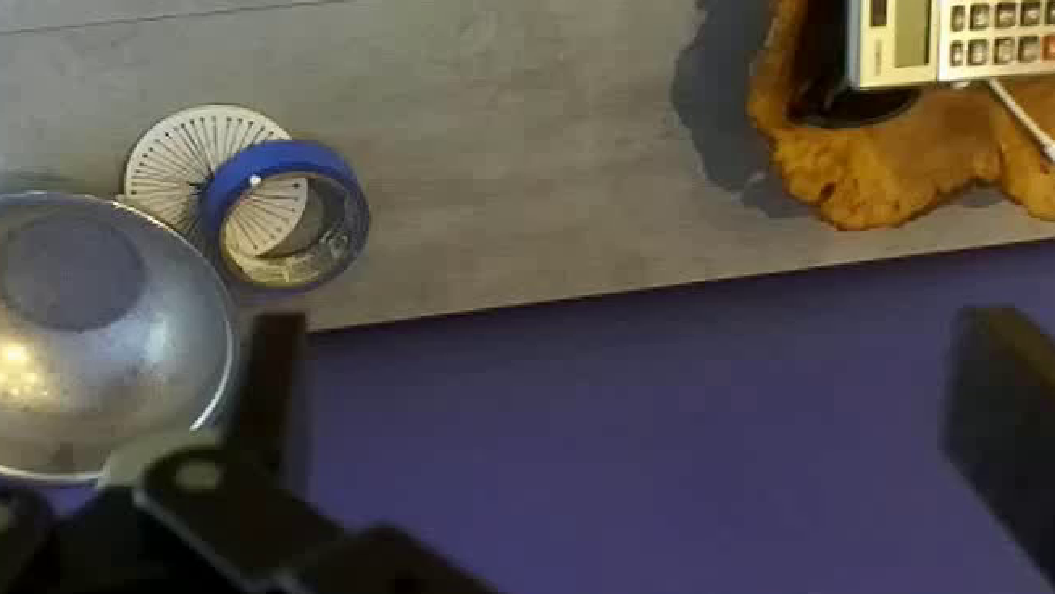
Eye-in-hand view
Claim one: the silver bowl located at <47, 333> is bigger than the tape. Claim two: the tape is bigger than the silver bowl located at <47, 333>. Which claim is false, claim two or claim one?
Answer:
Claim two
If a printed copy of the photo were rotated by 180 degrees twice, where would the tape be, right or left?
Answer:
Left
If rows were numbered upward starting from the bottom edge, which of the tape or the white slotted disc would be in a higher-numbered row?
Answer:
The white slotted disc
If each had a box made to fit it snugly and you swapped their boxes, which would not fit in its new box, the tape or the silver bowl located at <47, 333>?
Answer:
The silver bowl
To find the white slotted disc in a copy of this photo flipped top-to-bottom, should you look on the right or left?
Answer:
Left
